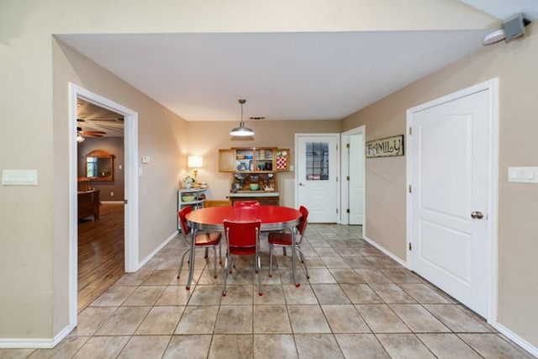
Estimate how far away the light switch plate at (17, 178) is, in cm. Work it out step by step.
Opposite edges: (1, 177), (37, 177)
Physical span ≈ 27.0 cm
Span in pixels = 37 − 1 = 36 px
Focal length ≈ 230 px
Depth = focal length × physical span ÷ span in pixels = 230 × 27.0 ÷ 36 = 172.5 cm
